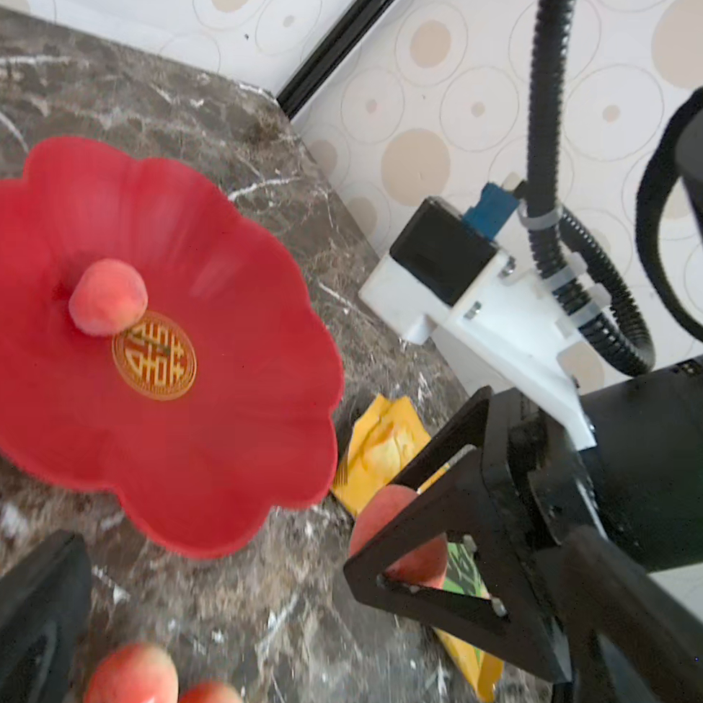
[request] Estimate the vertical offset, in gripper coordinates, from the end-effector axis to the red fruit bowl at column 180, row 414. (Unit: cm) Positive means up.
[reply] -12.3
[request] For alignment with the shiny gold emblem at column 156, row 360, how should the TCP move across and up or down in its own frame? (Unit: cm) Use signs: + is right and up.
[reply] -10.7, -10.0
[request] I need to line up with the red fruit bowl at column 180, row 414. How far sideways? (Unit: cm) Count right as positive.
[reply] -8.9
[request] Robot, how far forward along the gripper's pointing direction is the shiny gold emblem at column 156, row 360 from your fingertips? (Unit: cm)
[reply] 19.9
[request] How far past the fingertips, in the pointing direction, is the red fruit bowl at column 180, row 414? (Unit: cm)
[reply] 17.7
